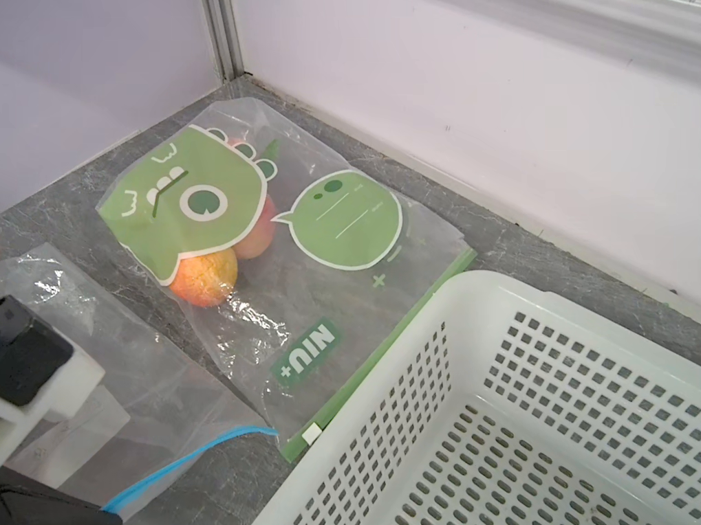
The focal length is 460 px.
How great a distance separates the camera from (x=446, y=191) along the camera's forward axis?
56.9 cm

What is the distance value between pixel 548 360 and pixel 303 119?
47.5 cm

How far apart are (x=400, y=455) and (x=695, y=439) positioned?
7.41 inches

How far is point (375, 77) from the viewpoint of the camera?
23.82 inches

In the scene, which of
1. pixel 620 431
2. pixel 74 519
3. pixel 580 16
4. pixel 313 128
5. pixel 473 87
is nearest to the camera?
pixel 74 519

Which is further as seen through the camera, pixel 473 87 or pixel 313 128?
pixel 313 128

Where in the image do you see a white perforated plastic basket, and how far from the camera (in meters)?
[666,364], 0.294 meters

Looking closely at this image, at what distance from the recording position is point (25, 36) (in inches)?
21.89

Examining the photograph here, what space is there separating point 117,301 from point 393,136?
0.39 m

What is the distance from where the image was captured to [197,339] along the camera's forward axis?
0.44 m

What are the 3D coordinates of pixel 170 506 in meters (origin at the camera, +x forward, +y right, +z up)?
(0.338, -0.141, -0.178)

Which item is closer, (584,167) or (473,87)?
(584,167)

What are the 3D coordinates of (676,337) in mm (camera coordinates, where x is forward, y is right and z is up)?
(435, 298, -67)

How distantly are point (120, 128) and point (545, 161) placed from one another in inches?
22.71

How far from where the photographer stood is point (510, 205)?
54.9cm

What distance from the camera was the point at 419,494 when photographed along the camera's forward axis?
34.0 centimetres

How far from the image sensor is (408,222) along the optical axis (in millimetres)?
477

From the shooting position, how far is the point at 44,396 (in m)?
0.16
